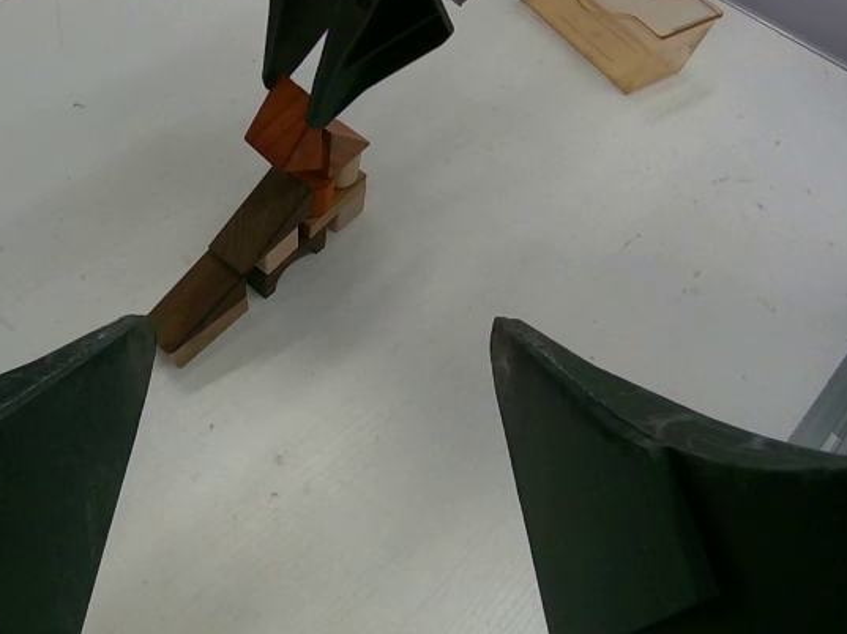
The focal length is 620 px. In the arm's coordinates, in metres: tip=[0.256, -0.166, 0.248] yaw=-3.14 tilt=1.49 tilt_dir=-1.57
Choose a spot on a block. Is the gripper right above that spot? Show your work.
Block: pixel (278, 204)
Going straight down, the gripper lands at: (301, 532)
Error right in the image ≈ -0.023 m
Error up in the image ≈ 0.163 m
Image right, in the arm's axes = (cos(yaw), sin(yaw)) = (cos(-3.14), sin(-3.14)) = (-1.000, -0.002)
Image up, in the arm's axes = (-sin(yaw), cos(yaw)) = (0.002, -1.000)
Move = error right × image right + error up × image up = -0.023 × (-1.000, -0.002) + 0.163 × (0.002, -1.000) = (0.023, -0.163) m
Goal = tip + move = (0.256, -0.166) + (0.023, -0.163) = (0.279, -0.329) m
Distance to move = √(0.023² + (-0.163)²) = 0.165 m
Lined up (within 0.02 m)? 0.165 ≥ 0.02, so no
